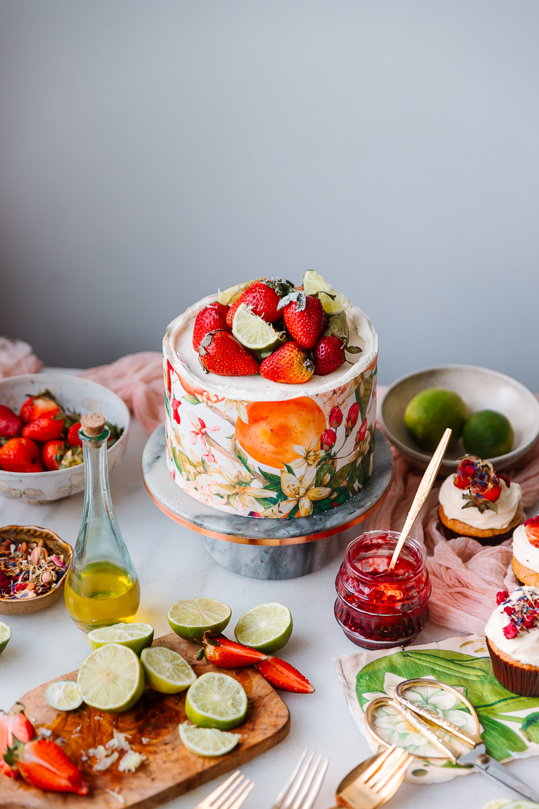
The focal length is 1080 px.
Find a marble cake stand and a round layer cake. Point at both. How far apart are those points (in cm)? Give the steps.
Marble cake stand: at (256, 533), depth ~ 82.1 cm
Round layer cake: at (270, 429), depth ~ 80.0 cm
Gap in the image plane ~ 8.0 cm
Depth gap = 82.1 - 80.0 = 2.1 cm
Straight-line distance = sqrt(gap in the image plane**2 + depth gap**2) = sqrt(8.0**2 + 2.1**2) = 8.3 cm
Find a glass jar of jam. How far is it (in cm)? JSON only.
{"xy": [382, 592], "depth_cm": 80.3}
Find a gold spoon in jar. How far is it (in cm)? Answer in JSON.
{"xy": [421, 495], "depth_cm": 80.8}
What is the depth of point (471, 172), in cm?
116.8
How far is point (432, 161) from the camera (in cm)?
116.8
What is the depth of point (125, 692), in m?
0.74
